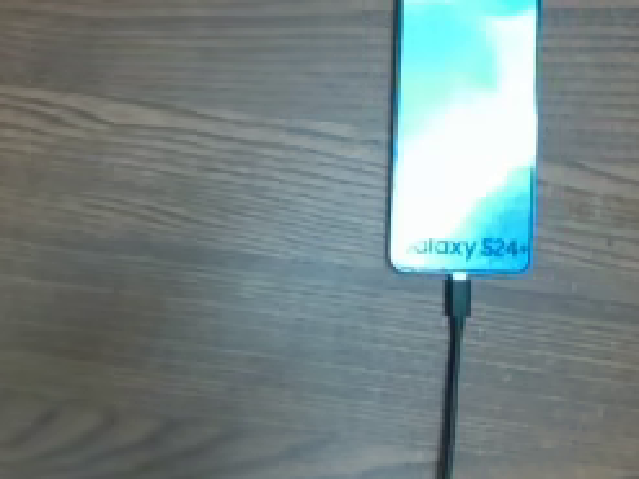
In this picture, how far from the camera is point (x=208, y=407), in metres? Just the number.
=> 0.432
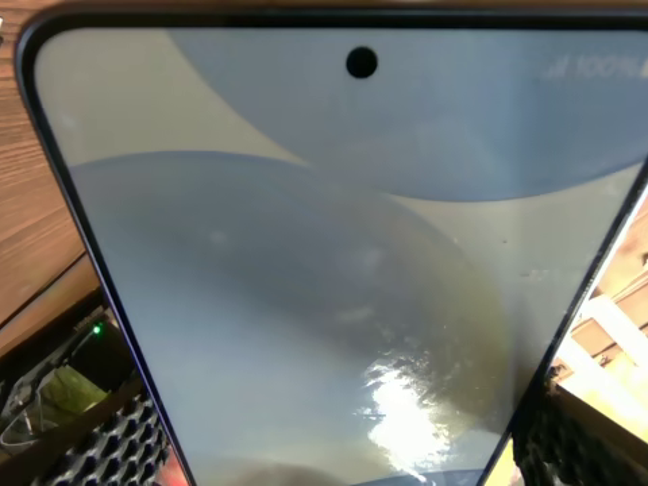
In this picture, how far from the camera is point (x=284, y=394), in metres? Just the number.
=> 0.088
